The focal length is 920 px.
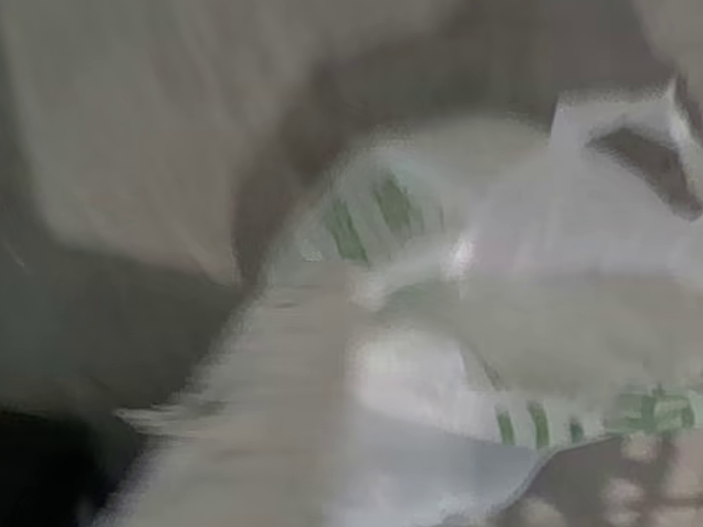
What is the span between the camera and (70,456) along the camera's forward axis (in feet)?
1.894

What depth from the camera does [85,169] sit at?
1.926 feet

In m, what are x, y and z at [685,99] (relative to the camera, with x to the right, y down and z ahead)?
(0.200, -0.099, 0.544)

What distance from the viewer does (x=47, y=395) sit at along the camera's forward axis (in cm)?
61.2

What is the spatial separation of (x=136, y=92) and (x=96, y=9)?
49 millimetres

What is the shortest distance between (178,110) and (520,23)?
20.6 cm

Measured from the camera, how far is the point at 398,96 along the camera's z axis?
562 mm

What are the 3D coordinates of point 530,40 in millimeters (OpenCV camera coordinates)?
(106, -130, 549)

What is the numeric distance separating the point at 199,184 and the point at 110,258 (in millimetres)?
71

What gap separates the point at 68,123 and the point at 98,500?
23.0cm

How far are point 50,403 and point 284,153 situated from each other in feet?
0.708

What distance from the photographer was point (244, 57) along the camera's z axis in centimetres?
56.7

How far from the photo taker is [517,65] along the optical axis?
1.810 feet

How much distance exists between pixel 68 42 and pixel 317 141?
0.149m

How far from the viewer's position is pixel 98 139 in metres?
0.583

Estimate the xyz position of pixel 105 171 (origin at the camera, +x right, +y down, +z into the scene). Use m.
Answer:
(-0.142, -0.052, 0.586)

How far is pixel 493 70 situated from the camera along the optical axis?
0.554 metres

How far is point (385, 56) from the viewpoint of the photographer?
0.559 metres
